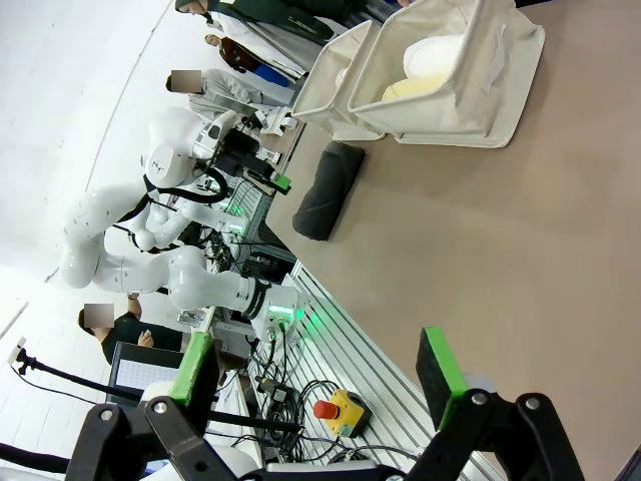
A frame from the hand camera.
camera distance difference the grey towel located at (330,191) vs the point at (394,40) = 0.14 m
camera distance difference the point at (39,289) vs the point at (556,63) = 3.08 m
camera distance difference the point at (52,67) vs the point at (152,454) = 3.61 m
